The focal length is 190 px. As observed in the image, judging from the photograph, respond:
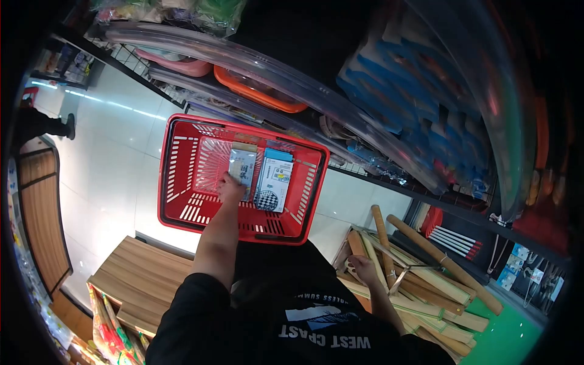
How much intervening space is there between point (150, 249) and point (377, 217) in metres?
1.707

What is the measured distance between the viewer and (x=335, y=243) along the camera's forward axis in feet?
5.087

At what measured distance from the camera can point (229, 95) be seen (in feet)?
1.508

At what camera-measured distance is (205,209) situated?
57.9 centimetres

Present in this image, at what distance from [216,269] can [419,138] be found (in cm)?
41.9

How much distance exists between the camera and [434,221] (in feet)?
4.724

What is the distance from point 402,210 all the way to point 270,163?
1660 mm

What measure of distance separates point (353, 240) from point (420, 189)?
1.029 metres

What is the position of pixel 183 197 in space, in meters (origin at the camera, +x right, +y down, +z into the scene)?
(-0.384, 0.041, 0.567)

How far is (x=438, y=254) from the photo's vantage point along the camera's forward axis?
41.20 inches

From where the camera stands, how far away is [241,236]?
53.4cm

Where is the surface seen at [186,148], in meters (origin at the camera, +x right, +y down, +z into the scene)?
(-0.352, -0.122, 0.531)

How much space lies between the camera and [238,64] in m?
0.214

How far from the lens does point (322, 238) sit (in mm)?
1513

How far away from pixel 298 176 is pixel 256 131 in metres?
0.264

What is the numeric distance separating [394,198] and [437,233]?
0.653 m

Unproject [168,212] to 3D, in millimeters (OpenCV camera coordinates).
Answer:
(-368, 79, 456)

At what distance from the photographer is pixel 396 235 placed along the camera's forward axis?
1629 millimetres
